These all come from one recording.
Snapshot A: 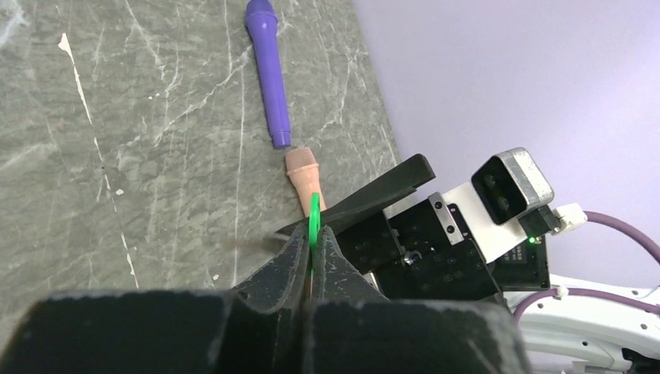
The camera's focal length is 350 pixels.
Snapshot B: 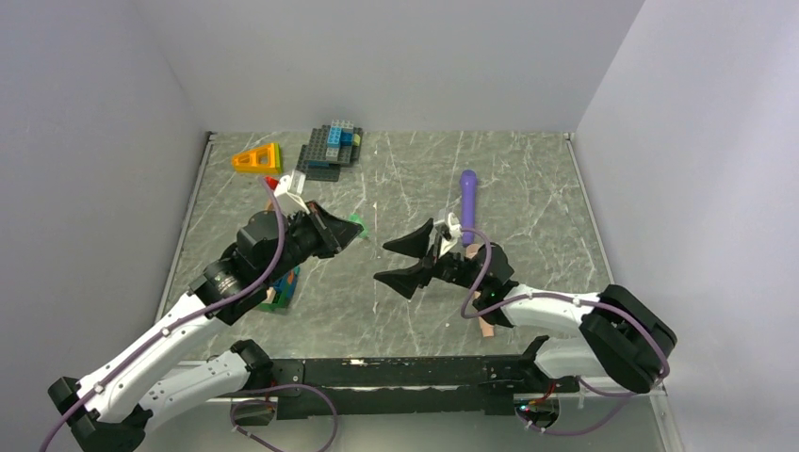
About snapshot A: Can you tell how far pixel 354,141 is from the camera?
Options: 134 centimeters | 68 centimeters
68 centimeters
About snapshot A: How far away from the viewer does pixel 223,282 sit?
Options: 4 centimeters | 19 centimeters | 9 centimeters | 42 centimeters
42 centimeters
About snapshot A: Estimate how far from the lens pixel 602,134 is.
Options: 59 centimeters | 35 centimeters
59 centimeters
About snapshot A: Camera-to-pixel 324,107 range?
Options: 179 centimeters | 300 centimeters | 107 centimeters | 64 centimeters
64 centimeters
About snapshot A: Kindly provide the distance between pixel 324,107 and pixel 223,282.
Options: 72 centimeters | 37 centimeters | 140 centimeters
37 centimeters
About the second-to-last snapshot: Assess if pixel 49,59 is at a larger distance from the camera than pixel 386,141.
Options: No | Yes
No
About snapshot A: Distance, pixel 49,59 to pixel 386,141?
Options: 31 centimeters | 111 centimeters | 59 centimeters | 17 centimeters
59 centimeters
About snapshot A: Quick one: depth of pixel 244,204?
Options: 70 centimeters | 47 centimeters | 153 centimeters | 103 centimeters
47 centimeters
